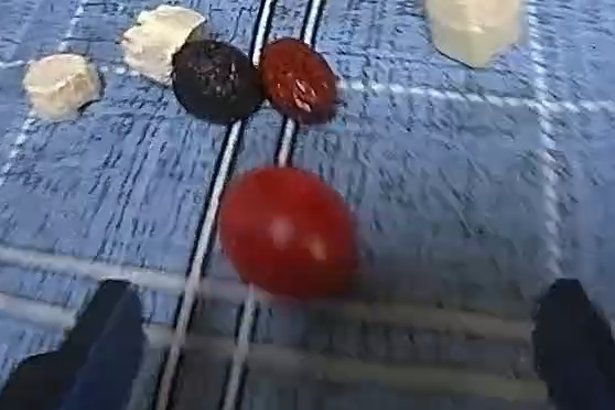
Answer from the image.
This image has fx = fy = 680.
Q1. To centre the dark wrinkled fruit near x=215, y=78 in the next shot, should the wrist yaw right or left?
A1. left

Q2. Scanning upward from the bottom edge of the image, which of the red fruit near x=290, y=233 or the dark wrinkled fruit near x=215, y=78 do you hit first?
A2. the red fruit

